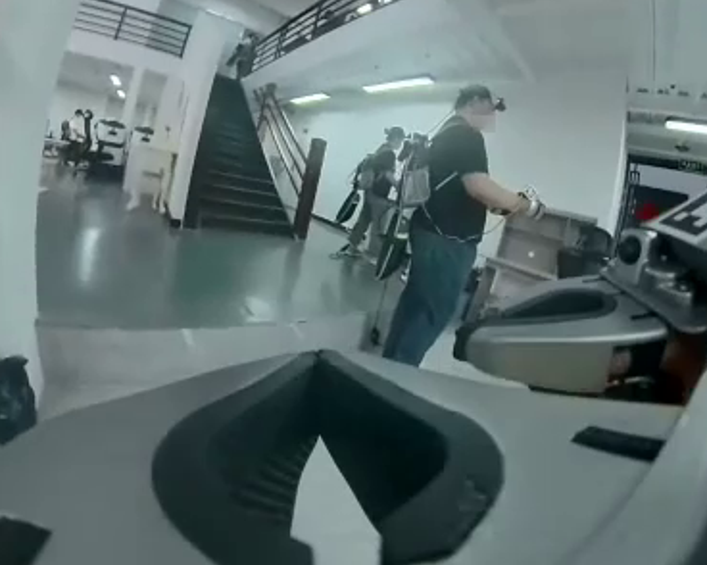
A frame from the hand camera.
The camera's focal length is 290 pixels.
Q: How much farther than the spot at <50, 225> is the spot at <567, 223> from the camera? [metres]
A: Approximately 0.92 metres.
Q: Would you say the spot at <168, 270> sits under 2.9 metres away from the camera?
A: Yes.
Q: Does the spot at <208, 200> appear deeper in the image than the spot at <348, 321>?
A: Yes.
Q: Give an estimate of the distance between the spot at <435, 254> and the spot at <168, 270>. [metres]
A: Approximately 1.70 metres.
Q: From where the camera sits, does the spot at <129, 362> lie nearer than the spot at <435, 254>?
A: Yes.
